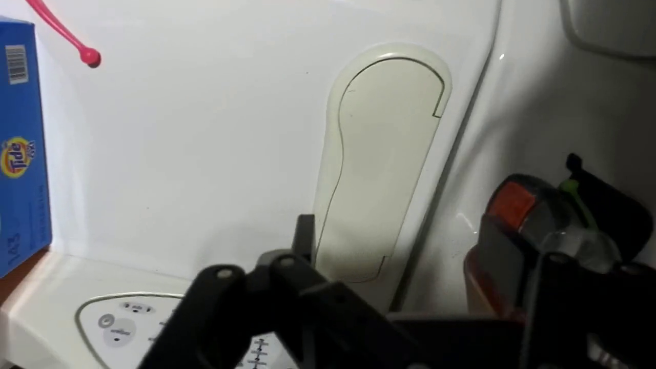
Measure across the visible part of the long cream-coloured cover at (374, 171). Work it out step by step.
True span ≈ 12.7 cm
Edges: (321, 157), (418, 183)
Span in the image = √((418 − 321)² + (183 − 157)²) = 100 px
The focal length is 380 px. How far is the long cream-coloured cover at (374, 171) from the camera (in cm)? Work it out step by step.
Distance = focal length × true span ÷ span in the image = 380 × 12.7 ÷ 100 = 48.3 cm
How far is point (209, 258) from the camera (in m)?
0.535
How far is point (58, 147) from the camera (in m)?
0.475
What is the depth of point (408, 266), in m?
0.542
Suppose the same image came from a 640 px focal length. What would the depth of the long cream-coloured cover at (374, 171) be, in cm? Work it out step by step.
Distance = focal length × true span ÷ span in the image = 640 × 12.7 ÷ 100 = 81.3 cm
